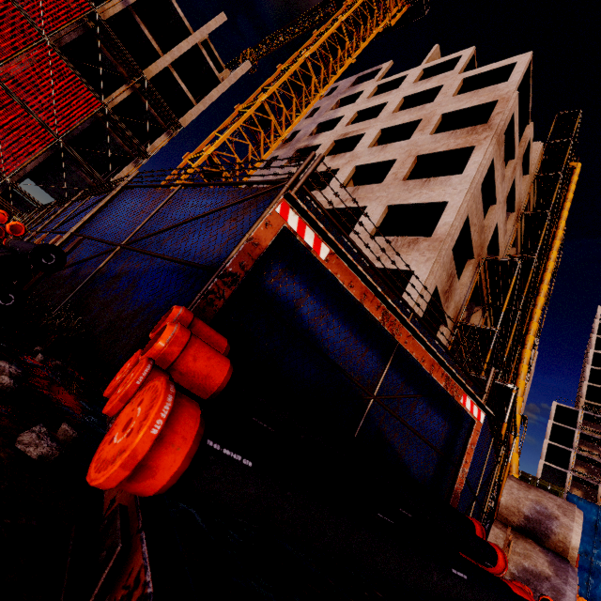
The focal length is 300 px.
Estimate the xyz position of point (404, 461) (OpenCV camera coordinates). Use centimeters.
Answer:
(120, 187, 348)

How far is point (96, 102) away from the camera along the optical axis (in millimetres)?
20609

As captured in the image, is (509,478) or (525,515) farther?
(509,478)

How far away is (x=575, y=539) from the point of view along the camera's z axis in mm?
5660

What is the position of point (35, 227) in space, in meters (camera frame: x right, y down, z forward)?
(-7.99, -2.19, 9.05)

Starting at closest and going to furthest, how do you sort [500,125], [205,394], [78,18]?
[205,394] < [500,125] < [78,18]

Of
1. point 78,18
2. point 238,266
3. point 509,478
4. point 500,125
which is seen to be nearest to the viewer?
point 238,266

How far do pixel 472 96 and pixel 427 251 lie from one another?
12.2 metres

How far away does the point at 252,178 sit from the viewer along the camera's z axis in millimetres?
26734

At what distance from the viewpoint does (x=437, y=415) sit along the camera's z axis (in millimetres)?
3846

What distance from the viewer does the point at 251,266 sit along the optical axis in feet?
7.14

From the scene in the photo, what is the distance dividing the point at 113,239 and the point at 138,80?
1009 inches

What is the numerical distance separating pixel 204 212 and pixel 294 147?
1038 inches

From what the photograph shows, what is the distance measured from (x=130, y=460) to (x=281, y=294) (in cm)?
211

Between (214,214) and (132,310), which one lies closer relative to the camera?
(132,310)

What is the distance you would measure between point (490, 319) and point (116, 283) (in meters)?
21.0

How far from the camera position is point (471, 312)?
58.9 feet

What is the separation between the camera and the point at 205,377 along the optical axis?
58.3 inches

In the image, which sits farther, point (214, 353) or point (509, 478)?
point (509, 478)

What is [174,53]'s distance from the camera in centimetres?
2539

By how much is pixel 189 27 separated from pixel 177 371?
35740mm

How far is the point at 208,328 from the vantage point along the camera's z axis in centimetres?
179

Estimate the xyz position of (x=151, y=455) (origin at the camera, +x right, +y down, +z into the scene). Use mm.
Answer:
(-336, 351, 679)
